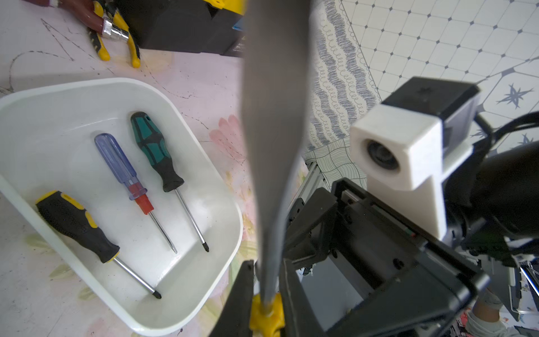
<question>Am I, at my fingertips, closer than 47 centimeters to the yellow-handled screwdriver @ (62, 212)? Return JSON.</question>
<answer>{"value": true}</answer>
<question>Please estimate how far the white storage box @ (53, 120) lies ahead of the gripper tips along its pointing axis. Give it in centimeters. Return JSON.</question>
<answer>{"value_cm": 13}</answer>
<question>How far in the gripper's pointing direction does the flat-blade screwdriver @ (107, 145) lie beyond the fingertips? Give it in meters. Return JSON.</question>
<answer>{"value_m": 0.15}</answer>
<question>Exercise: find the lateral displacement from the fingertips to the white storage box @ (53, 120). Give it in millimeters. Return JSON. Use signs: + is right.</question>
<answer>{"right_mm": -218}</answer>
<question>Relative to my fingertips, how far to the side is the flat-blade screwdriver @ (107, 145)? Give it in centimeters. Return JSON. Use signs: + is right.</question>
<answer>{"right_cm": -19}</answer>
